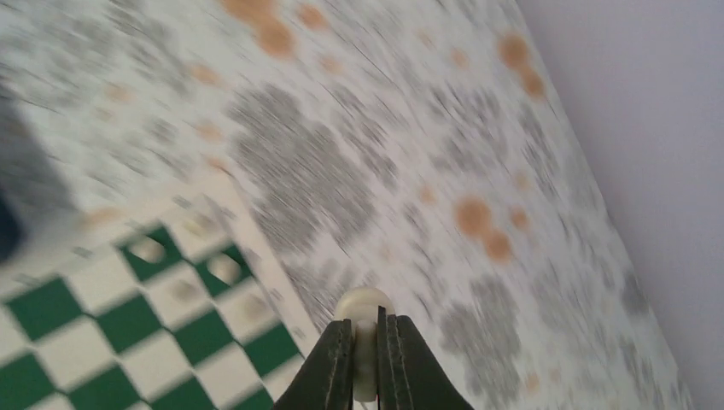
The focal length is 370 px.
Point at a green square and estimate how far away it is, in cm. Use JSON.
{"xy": [46, 307], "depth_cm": 25.1}
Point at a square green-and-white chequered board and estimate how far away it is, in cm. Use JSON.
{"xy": [131, 333], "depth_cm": 26.5}
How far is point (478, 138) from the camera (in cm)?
36.0
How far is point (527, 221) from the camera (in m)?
0.37
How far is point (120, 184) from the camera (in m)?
0.27
